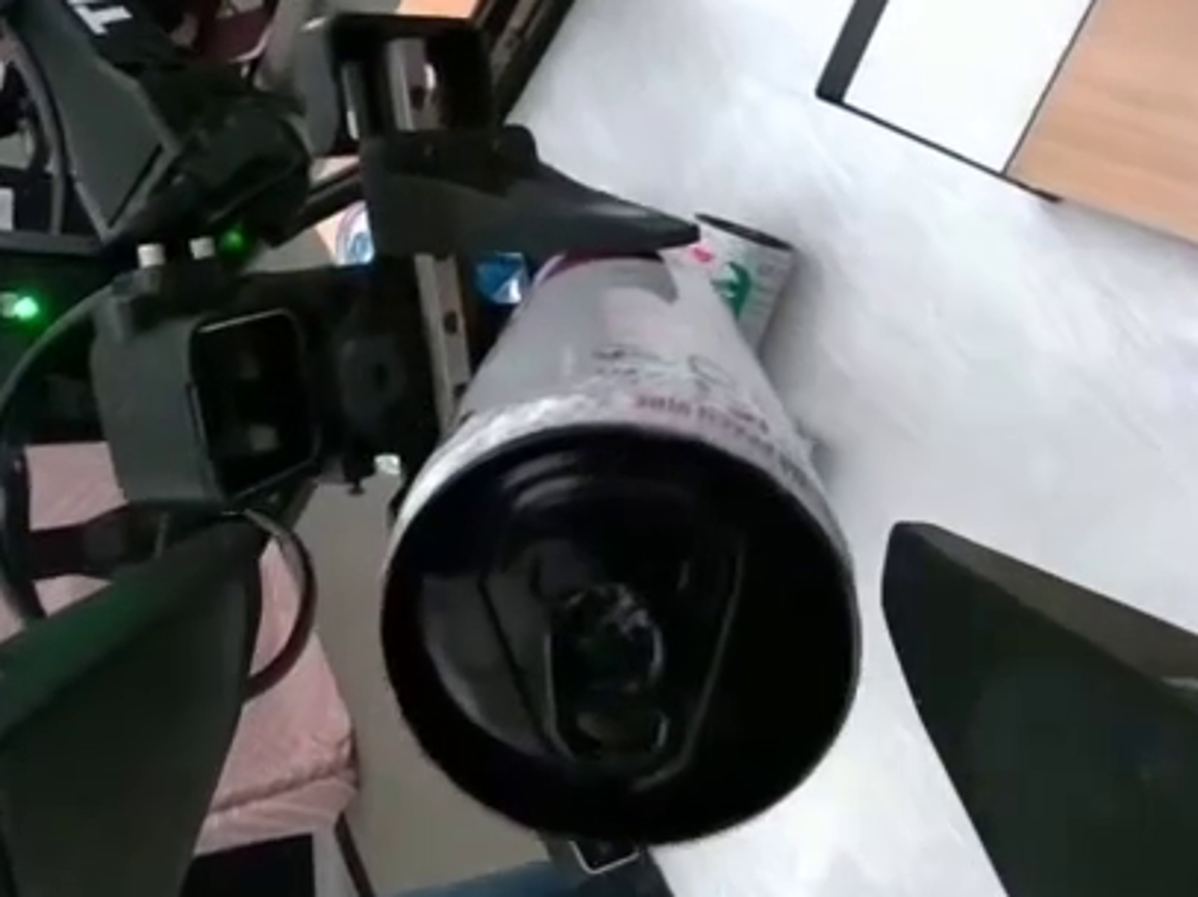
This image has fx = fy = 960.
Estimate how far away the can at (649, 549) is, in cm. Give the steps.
Real size ≈ 5.2 cm
Opposite edges: (392, 549), (843, 549)
Size in pixels = 843 - 392 = 451 px
Depth = focal length * real size / size in pixels = 960 * 5.2 / 451 = 11.1 cm
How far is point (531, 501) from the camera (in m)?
0.112
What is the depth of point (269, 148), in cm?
32.7
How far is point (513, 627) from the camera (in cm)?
11.6
